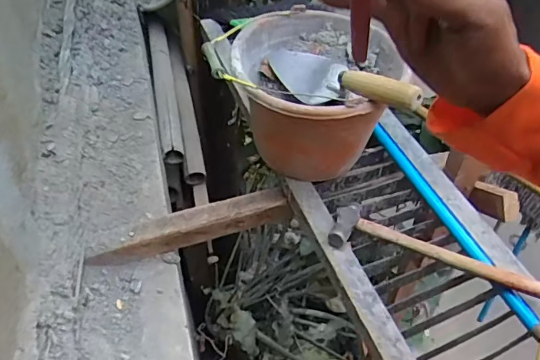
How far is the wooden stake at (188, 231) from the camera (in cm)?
78.6
